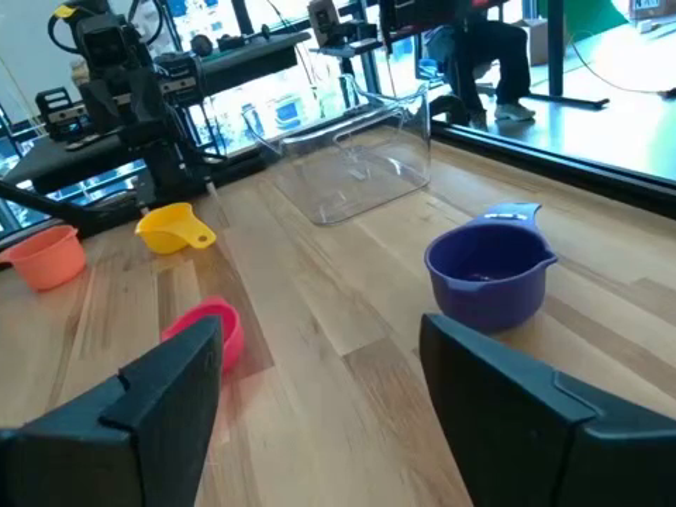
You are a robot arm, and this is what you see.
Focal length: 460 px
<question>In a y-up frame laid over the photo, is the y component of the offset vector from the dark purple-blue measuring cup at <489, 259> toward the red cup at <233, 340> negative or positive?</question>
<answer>negative</answer>
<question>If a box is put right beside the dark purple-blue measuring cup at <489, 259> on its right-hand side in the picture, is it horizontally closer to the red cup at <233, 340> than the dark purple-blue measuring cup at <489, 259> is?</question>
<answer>no</answer>
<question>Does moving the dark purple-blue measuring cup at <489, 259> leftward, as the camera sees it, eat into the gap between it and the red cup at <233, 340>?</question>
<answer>yes</answer>
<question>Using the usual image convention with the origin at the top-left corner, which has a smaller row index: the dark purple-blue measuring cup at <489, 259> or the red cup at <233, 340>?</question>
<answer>the dark purple-blue measuring cup</answer>
